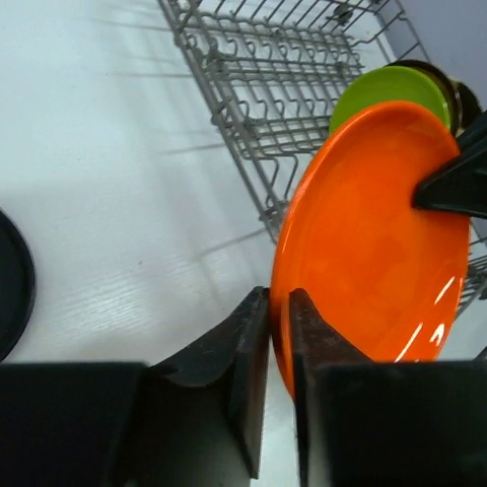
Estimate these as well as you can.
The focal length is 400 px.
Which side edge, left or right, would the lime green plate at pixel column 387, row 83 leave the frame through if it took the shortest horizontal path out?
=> Right
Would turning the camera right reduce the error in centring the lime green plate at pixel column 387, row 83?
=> Yes
